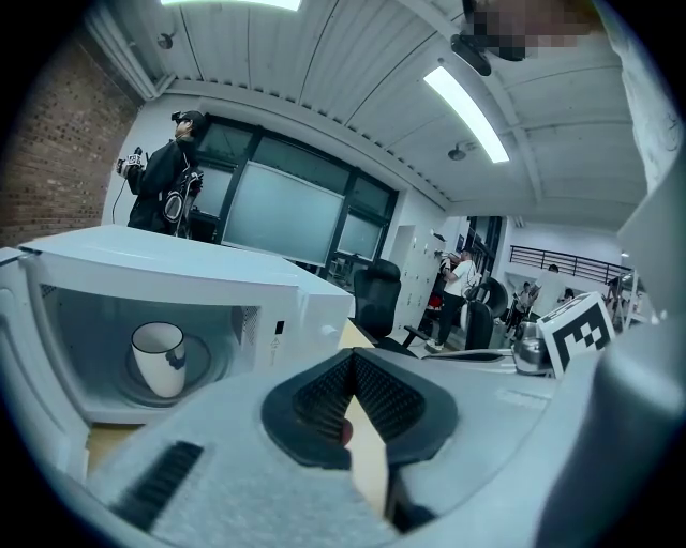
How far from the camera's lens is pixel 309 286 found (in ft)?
0.774

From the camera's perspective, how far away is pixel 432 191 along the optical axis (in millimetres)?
2690

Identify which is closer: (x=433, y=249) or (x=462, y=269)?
(x=462, y=269)

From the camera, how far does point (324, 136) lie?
1.853 meters

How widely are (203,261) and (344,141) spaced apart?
2.559 m

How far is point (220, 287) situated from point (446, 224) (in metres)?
3.931

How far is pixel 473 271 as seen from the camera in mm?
1891

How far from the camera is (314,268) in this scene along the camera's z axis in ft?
8.443

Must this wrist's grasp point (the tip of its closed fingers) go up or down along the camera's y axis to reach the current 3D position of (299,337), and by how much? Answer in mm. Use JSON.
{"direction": "down", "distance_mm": 41}

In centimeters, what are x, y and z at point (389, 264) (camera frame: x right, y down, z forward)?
(37.3, -7.3, 135.7)

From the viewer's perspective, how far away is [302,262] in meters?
2.472

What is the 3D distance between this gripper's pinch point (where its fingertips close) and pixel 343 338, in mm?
537

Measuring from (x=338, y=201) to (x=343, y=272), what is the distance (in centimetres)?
118.3

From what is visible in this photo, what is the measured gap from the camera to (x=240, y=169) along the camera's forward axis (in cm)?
179.2

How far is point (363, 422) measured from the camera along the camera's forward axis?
26.6cm

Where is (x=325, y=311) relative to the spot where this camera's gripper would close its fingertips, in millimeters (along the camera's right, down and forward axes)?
(-39, 4, 125)

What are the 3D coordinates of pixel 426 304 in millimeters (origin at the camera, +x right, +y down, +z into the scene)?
(1439, 563, 2713)

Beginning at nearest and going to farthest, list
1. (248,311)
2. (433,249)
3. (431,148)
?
(248,311) < (431,148) < (433,249)

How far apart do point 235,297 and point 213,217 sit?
245.8cm

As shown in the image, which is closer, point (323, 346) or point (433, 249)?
point (323, 346)

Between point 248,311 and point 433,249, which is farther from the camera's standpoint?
point 433,249

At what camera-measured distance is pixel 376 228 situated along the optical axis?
2.876m

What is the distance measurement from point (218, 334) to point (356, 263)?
2.588m

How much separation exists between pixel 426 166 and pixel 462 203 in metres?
1.250

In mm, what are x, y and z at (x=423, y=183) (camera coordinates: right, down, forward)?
(1424, -1650, 2573)

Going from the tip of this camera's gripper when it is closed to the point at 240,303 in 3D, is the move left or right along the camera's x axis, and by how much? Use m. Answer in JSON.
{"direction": "left", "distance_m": 0.132}

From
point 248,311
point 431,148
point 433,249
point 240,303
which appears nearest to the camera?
point 240,303
